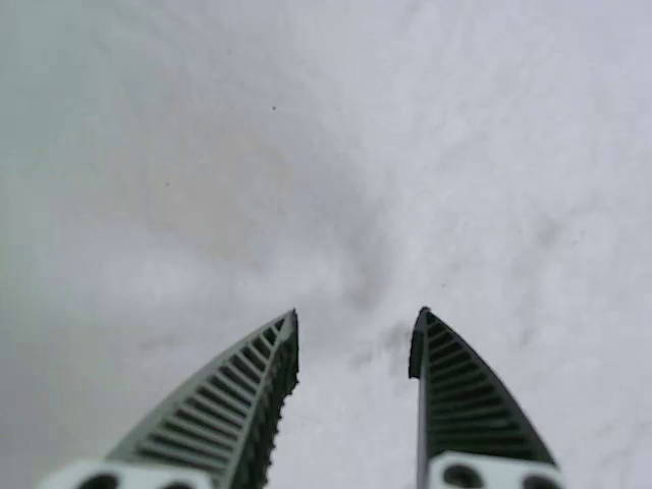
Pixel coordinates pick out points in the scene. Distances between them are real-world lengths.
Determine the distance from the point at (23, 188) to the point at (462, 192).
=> 4.8 in.
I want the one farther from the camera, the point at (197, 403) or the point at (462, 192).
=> The point at (462, 192).
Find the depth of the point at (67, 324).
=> 5.4 in.
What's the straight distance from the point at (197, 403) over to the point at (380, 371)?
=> 2.6 in.
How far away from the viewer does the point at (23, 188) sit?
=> 5.1 in.
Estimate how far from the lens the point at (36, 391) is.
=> 5.6 in.
